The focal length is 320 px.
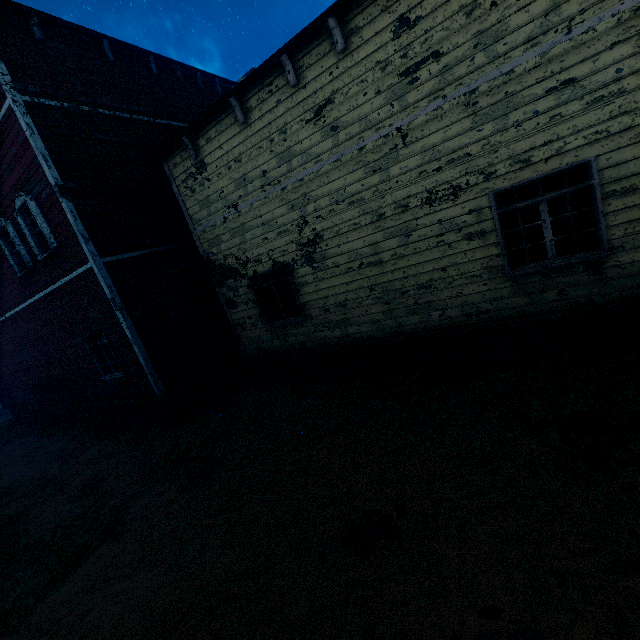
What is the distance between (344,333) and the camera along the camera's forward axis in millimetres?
7961

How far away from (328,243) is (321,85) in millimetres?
3001

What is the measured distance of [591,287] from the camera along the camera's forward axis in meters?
5.33

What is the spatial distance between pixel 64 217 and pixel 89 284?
5.79ft

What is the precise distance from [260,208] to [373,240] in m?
2.98

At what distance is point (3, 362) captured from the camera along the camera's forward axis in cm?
1490

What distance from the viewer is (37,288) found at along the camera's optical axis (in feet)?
34.1

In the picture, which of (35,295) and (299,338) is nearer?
(299,338)

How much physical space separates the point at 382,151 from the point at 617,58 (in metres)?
3.35

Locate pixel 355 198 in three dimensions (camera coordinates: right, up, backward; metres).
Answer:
(0.74, 2.53, -6.65)

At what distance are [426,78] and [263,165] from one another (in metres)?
3.72

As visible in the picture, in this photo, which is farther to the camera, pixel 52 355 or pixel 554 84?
pixel 52 355

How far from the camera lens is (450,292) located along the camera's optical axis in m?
6.42

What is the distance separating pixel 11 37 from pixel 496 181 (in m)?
11.4

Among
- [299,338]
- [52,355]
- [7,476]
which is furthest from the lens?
[52,355]

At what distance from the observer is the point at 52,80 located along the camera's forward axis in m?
8.16

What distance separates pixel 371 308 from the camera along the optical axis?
7.37 meters

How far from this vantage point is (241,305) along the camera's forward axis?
9305mm

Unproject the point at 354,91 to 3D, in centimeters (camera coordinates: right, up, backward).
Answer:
(64, 424, -594)

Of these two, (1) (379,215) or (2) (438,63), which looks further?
(1) (379,215)

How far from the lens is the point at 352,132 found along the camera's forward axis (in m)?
6.21

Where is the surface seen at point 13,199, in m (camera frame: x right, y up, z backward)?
(-8.69, 3.42, -9.07)

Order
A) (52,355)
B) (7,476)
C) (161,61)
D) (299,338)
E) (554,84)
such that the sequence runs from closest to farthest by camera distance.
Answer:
(554,84), (299,338), (7,476), (161,61), (52,355)
